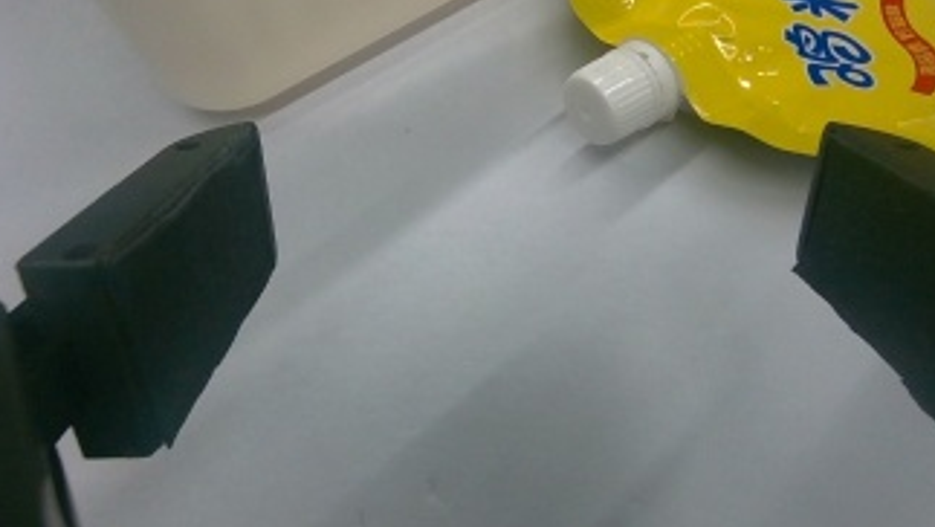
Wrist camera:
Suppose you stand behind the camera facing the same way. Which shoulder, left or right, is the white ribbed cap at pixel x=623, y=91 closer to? right
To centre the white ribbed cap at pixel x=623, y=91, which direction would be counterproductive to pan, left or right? left
